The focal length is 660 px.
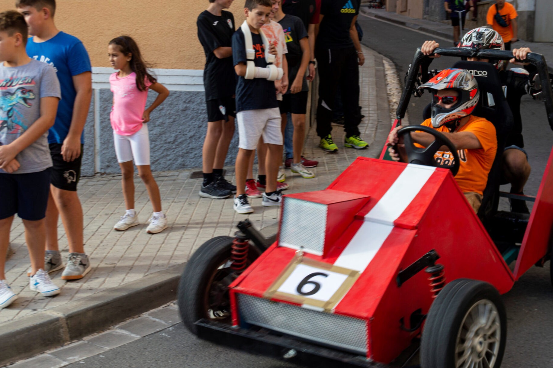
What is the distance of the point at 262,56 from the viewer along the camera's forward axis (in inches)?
226

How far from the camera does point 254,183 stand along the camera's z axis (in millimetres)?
6333

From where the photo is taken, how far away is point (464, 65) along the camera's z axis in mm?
4375

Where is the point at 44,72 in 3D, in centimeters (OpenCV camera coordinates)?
(-135, -65, 387)

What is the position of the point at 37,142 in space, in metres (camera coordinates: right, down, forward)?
(-1.39, -0.24, 3.89)

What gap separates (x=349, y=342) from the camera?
2837 mm

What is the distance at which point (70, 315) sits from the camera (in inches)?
148

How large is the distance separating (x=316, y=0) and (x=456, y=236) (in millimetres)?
4324

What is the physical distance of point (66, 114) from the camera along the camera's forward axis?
14.3 ft

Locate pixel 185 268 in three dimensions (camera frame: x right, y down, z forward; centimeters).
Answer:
(-46, 43, 340)

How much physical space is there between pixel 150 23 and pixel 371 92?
4.74m

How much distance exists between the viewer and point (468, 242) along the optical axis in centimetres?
330

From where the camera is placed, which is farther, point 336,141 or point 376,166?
point 336,141

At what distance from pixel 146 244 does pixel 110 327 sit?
116 centimetres

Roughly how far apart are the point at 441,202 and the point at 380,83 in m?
8.94

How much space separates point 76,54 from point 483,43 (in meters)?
2.85

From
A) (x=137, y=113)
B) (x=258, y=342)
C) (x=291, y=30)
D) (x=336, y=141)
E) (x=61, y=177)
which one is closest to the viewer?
(x=258, y=342)

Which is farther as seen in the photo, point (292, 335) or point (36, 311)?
point (36, 311)

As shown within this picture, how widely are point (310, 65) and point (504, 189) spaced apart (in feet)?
8.10

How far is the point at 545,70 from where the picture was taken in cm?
392

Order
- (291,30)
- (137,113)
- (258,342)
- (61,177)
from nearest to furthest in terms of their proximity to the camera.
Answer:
1. (258,342)
2. (61,177)
3. (137,113)
4. (291,30)

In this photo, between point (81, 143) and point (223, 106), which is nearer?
point (81, 143)

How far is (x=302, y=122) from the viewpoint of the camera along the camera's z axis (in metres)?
6.67
